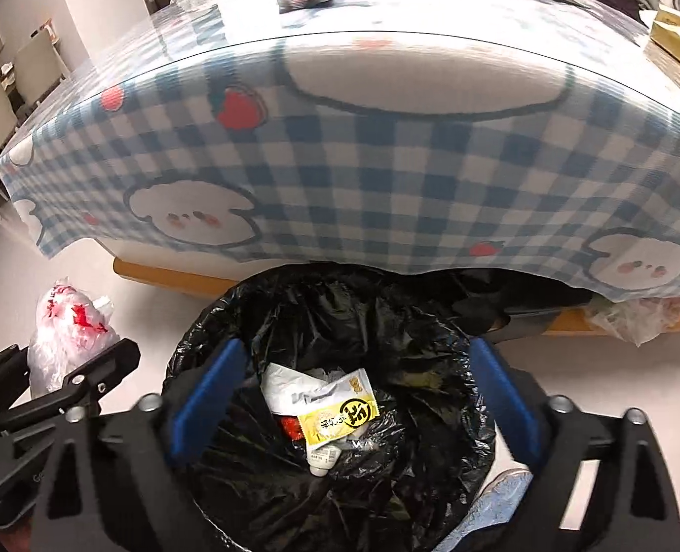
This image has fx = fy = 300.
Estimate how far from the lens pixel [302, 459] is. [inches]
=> That's 15.3in.
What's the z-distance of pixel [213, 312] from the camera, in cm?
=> Maybe 26.4cm.
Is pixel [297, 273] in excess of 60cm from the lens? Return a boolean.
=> false
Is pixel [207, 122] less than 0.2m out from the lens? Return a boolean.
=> true
